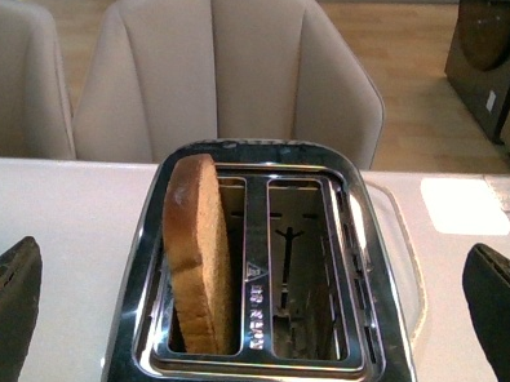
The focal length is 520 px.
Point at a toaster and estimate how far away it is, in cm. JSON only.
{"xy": [384, 346], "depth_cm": 25.4}
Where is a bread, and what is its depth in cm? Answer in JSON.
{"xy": [198, 256], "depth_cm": 26.8}
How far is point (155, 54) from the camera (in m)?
0.86
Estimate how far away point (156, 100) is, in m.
0.88
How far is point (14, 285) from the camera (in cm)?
8.7
